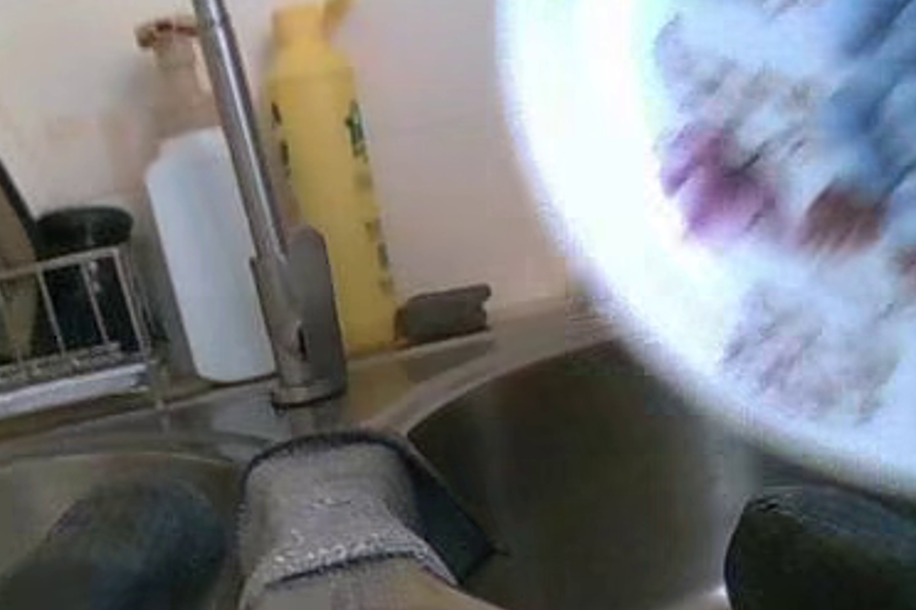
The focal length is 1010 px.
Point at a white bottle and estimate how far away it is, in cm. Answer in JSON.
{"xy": [191, 181], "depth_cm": 52.2}
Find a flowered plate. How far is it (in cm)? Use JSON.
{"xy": [778, 30], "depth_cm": 22.4}
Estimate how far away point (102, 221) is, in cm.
55.2
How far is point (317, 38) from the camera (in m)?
0.55
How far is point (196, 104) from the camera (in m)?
0.53
